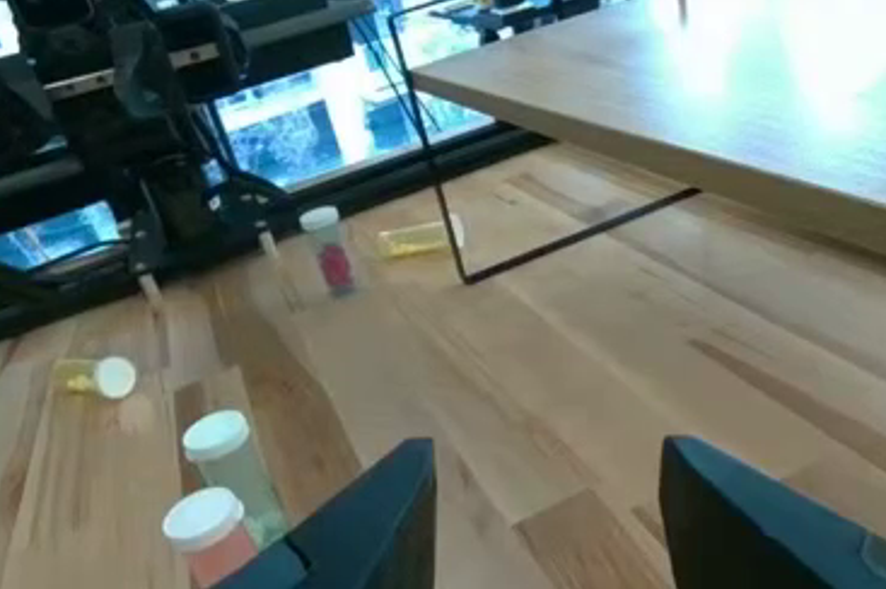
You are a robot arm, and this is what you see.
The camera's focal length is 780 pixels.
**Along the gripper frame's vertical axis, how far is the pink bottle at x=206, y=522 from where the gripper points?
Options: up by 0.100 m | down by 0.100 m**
down by 0.100 m

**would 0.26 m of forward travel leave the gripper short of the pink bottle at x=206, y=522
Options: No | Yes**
No

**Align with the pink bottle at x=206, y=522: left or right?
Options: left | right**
left

